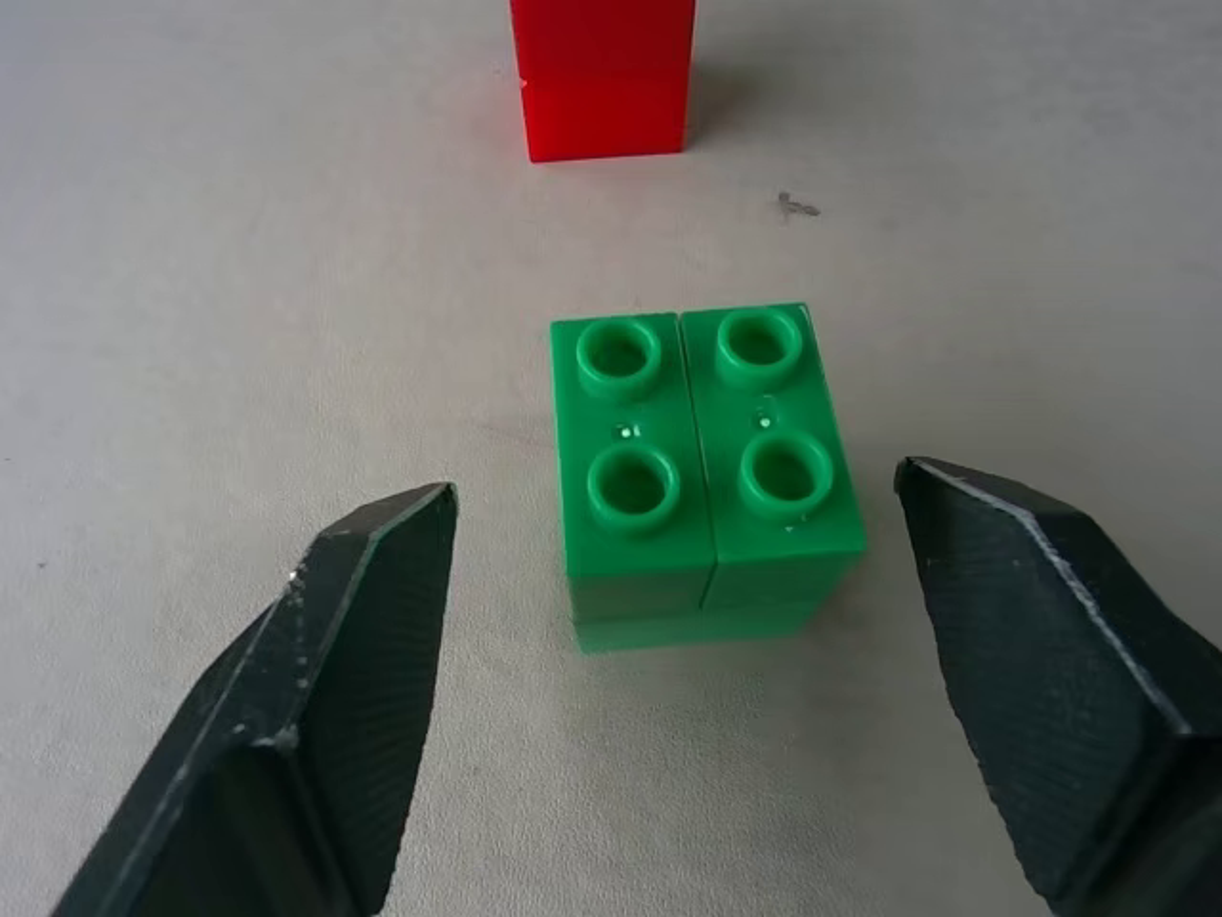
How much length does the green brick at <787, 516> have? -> Roughly 4.1cm
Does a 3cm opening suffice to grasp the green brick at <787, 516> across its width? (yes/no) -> Yes
